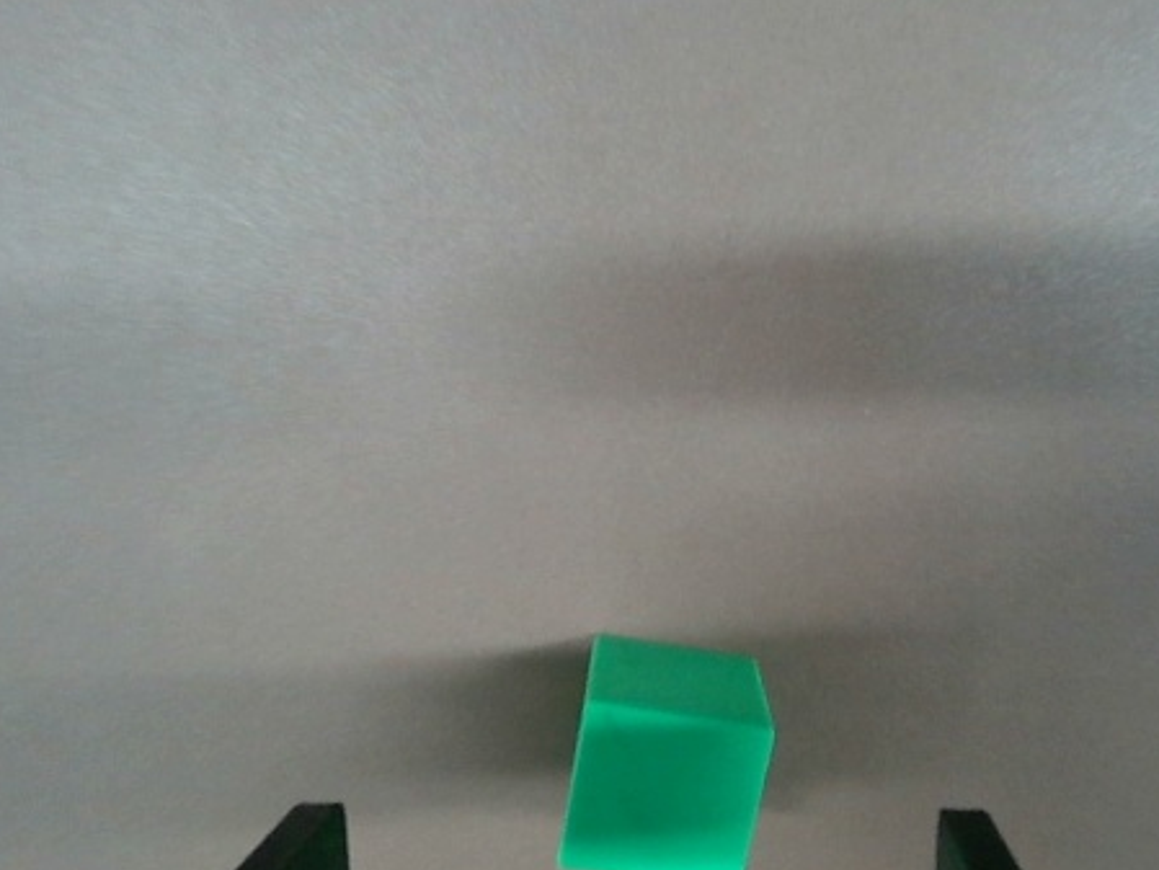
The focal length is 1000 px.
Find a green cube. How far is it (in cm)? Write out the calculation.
Location: (667, 765)
Edges: (576, 751), (765, 781)
Size in the image = √((765 − 576)² + (781 − 751)²) = 191 px
Physical size ≈ 3.2 cm
Distance = focal length × physical size / size in the image = 1000 × 3.2 / 191 = 16.8 cm
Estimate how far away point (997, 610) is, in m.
0.197
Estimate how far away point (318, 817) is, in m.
0.143
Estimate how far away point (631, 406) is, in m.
0.182
